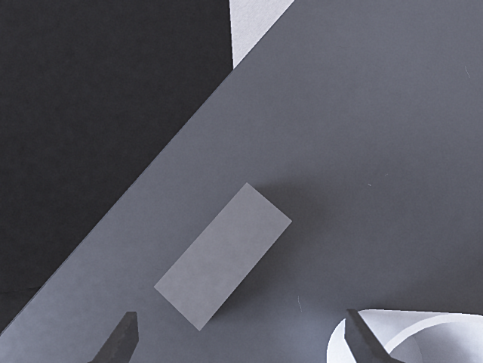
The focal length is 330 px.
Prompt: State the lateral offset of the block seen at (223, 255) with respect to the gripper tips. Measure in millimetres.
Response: 11mm left

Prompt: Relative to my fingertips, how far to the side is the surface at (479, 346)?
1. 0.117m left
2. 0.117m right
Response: 2

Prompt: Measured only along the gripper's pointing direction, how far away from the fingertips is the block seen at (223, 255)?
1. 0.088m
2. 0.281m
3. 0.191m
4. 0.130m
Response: 1

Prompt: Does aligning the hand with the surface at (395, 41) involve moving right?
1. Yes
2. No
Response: 1

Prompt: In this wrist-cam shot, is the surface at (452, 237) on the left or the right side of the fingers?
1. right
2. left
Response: 1

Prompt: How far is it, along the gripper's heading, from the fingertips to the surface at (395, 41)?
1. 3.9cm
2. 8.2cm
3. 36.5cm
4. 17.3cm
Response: 4

